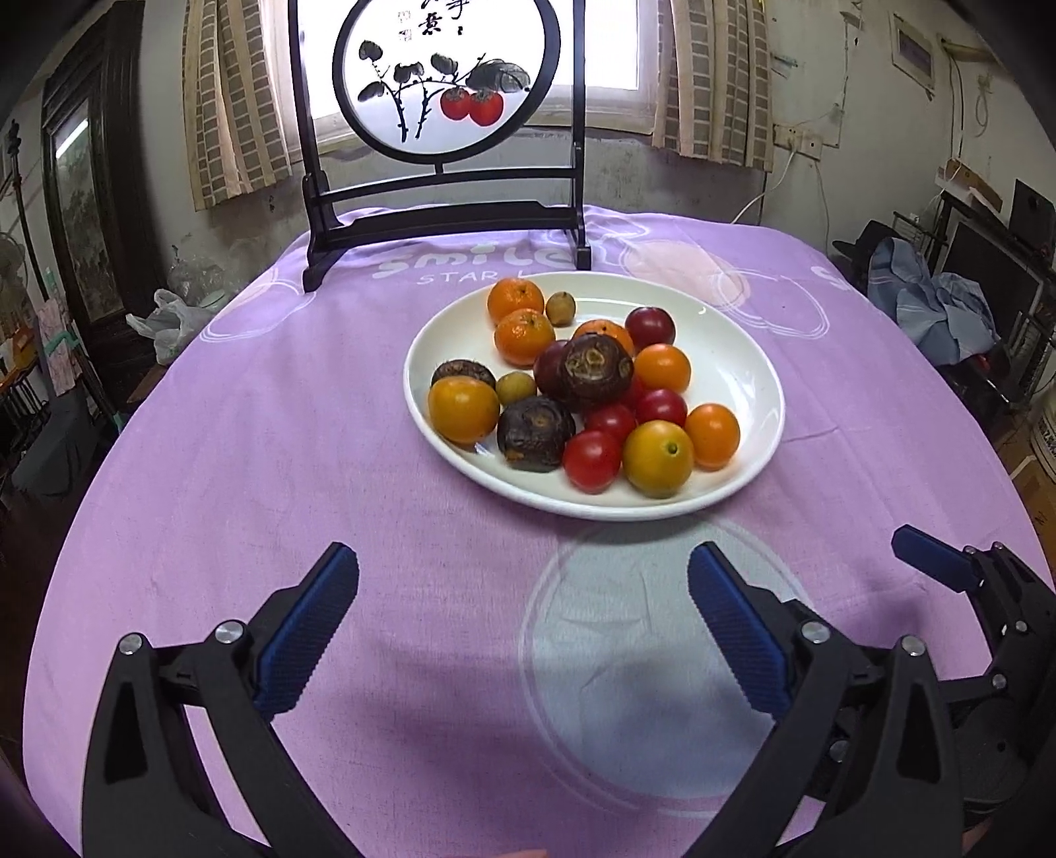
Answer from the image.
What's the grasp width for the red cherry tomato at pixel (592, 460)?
approx. 2.9 cm
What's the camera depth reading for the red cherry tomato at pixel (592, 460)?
approx. 19.9 cm
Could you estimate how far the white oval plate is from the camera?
approx. 27.6 cm
